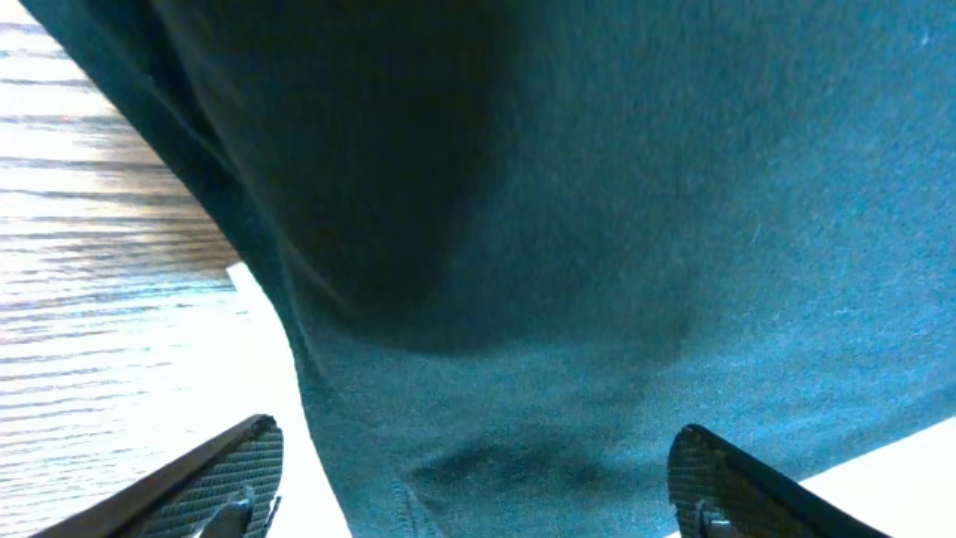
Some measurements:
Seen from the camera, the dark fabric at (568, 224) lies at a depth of 111 mm.
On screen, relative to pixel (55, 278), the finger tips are lower.
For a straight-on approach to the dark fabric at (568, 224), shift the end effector 21 mm right and 33 mm up.
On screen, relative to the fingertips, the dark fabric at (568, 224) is higher.
